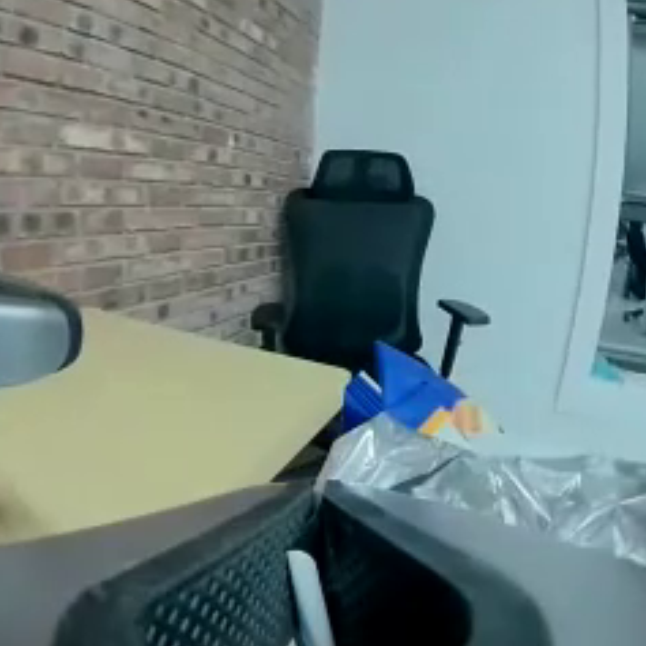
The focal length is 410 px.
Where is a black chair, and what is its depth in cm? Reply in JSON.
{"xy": [361, 263], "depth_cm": 139.2}
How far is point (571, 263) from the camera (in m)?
1.270
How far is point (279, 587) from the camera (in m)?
0.087
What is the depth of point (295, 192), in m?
1.416
